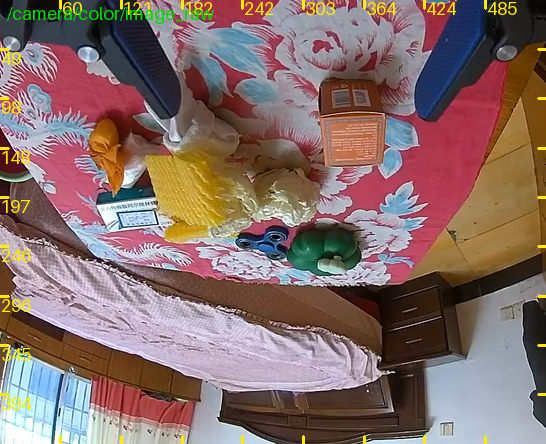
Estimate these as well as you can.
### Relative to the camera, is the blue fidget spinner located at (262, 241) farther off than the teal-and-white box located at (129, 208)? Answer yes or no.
yes

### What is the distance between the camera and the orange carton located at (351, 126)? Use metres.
~0.19 m

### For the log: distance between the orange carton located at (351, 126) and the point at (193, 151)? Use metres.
~0.12 m

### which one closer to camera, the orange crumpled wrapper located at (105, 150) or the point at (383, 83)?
the point at (383, 83)

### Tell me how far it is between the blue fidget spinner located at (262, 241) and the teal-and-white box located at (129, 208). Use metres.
~0.17 m

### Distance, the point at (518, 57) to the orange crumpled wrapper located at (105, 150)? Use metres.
~0.37 m

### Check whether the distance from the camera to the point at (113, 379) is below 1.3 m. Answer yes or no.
no

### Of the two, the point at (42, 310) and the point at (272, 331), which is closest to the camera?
the point at (272, 331)

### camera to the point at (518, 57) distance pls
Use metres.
~0.16 m

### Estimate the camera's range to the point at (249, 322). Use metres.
~1.08 m

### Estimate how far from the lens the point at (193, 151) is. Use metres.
~0.23 m

